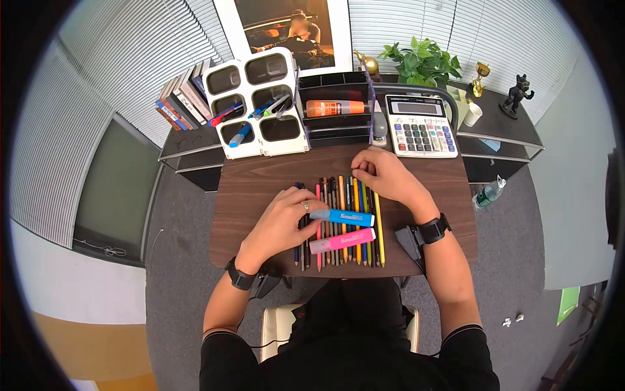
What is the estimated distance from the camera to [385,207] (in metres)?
0.37

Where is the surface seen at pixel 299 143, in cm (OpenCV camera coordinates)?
(-3.7, -11.6, 41.0)

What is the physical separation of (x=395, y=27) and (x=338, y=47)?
0.925 feet

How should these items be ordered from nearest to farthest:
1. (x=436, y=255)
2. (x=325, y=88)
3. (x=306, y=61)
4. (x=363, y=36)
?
(x=436, y=255) → (x=325, y=88) → (x=363, y=36) → (x=306, y=61)

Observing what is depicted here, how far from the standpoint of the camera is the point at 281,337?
0.58 meters

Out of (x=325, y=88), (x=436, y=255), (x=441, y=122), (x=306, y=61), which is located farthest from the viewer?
(x=306, y=61)

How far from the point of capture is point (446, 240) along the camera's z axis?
0.870ft

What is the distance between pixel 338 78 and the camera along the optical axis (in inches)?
12.62

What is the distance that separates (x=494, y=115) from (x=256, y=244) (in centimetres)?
115.8

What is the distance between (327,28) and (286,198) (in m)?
0.72

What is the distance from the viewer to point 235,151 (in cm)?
44.4

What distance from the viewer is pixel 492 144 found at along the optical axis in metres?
0.70

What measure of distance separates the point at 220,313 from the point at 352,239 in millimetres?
278

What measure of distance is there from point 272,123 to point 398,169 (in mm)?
320

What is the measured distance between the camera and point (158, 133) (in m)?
1.30

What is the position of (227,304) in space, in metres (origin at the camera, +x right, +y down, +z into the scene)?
(-0.157, 0.187, 0.291)

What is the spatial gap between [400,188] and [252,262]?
0.860 ft

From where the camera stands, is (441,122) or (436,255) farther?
(441,122)

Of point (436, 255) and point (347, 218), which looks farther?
point (347, 218)

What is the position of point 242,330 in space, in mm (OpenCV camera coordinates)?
(-437, 780, 932)

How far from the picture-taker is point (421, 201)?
0.939ft

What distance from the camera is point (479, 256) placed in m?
0.91

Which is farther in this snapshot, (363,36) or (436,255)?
(363,36)
